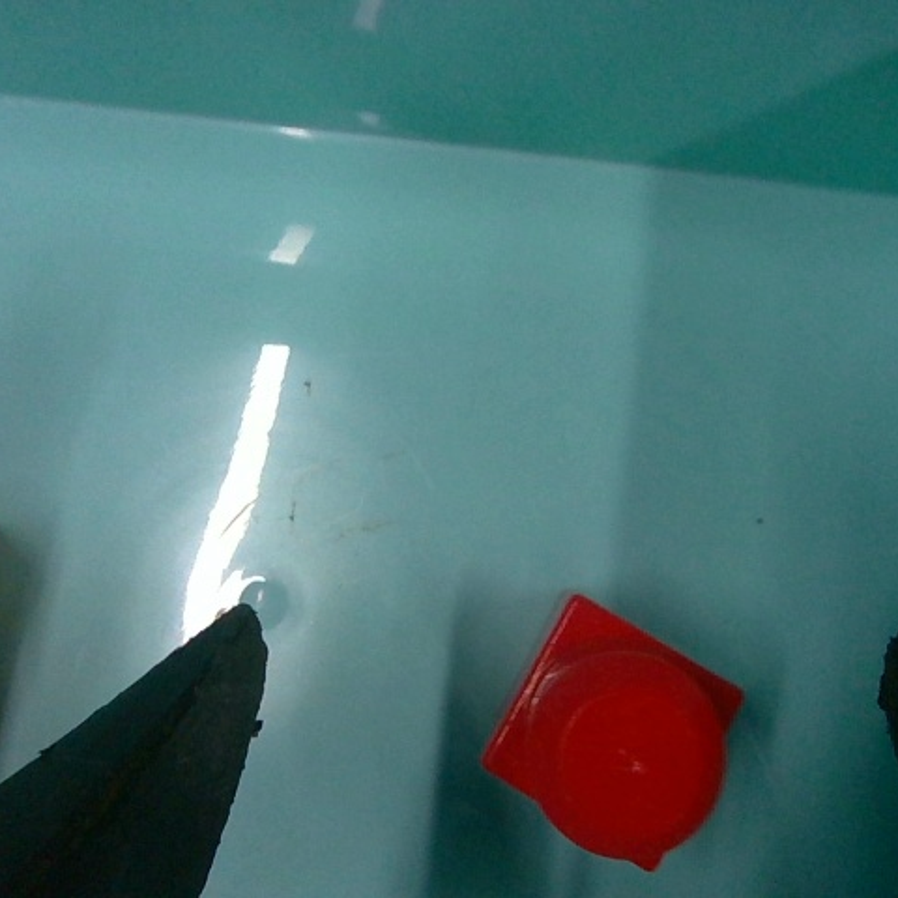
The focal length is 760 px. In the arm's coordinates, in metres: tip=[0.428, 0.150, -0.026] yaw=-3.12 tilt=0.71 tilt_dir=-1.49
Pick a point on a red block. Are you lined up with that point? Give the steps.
Red block: pixel (612, 756)
Spot straight below the gripper: (561, 631)
Offset right in the image ≈ 0.007 m
Offset up in the image ≈ -0.016 m
Image right, in the arm's axes = (cos(yaw), sin(yaw)) = (cos(-3.12), sin(-3.12)) = (-1.000, -0.022)
Image up, in the arm's axes = (-sin(yaw), cos(yaw)) = (0.022, -1.000)
Move = offset right * image right + offset up * image up = 0.007 * (-1.000, -0.022) + (-0.016) * (0.022, -1.000) = (-0.007, 0.016) m
New position = tip + move = (0.428, 0.150) + (-0.007, 0.016) = (0.421, 0.166) m
Length of the move = sqrt((-0.007)^2 + 0.016^2) = 0.017 m
Lined up (within 0.02 m)? 0.017 < 0.02, so yes
